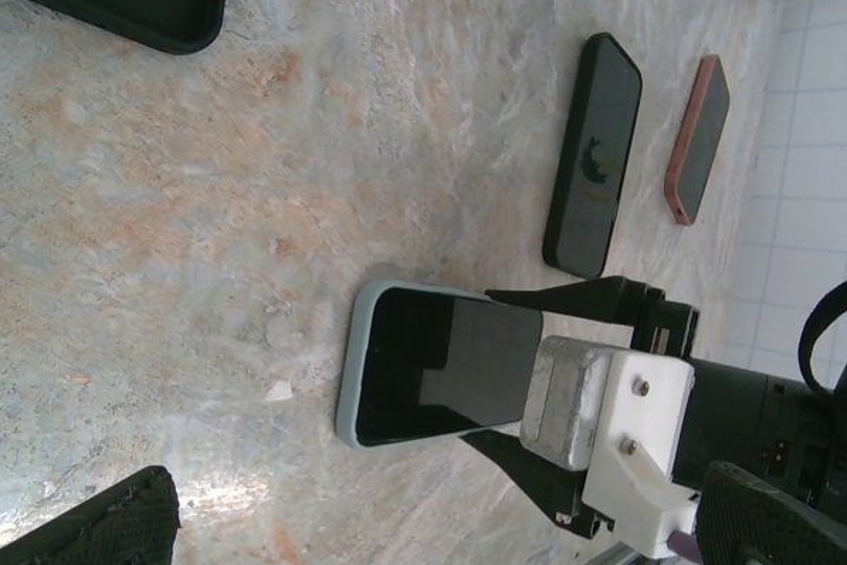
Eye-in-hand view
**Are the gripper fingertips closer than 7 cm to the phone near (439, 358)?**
no

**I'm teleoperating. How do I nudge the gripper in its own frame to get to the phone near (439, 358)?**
right: 0.2 cm, then down: 7.3 cm, then forward: 15.6 cm

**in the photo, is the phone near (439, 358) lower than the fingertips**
no

